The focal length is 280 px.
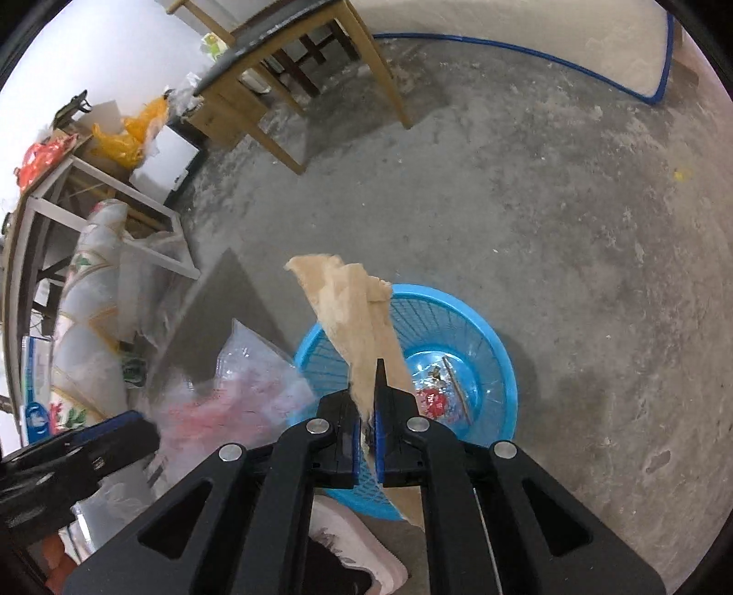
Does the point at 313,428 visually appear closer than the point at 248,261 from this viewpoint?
Yes

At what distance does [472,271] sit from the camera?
0.47 metres

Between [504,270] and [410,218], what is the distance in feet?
0.72

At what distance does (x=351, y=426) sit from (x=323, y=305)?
0.05m

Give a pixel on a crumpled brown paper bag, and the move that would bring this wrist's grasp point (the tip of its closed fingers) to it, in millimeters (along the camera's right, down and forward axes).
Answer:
[353,316], offset (-5, -31, -21)

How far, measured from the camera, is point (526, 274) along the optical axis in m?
0.43

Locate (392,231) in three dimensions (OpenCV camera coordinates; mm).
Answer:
(63, -148, 572)

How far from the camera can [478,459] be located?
0.07m

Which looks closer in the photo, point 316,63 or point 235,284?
point 235,284

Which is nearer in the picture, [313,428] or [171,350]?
[313,428]

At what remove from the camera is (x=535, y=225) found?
0.44m

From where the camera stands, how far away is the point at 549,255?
412mm

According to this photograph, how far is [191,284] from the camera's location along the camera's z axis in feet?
2.98

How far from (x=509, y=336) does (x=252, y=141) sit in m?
1.19

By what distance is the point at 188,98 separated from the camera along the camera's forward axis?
0.86 metres

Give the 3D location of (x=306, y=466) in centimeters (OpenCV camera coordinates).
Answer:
(-1.4, 4.1, 6.2)

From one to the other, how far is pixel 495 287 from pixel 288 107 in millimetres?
1094

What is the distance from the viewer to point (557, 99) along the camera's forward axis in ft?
1.48
